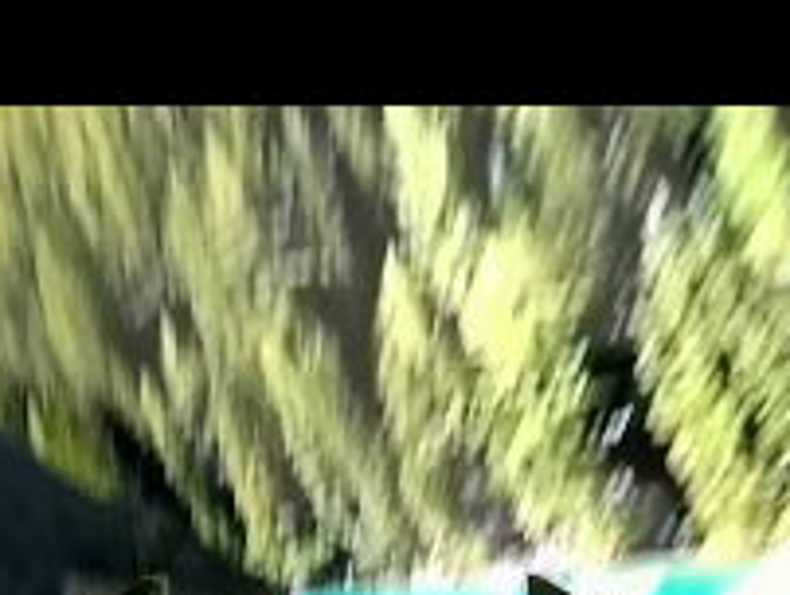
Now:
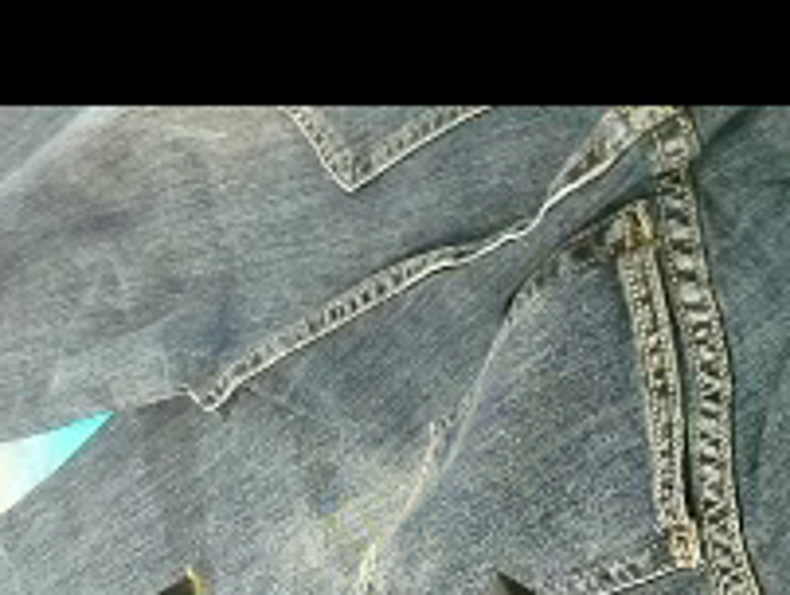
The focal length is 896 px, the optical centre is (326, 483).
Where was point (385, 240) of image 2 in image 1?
out of view
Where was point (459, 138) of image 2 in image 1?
out of view
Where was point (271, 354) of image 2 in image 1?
out of view
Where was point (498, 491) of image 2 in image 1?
out of view
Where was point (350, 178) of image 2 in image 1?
out of view
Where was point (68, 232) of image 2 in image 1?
out of view
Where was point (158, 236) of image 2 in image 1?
out of view
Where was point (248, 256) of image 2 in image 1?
out of view
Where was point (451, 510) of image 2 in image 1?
out of view
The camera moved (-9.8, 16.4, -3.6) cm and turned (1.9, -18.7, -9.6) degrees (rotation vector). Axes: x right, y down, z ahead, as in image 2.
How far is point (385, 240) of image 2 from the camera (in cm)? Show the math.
Match in image 1: out of view, so can't triangulate
Depth by eye ≈ 41.5 cm
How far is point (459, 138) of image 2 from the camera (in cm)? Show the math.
Match in image 1: out of view, so can't triangulate
Depth by eye ≈ 37.9 cm
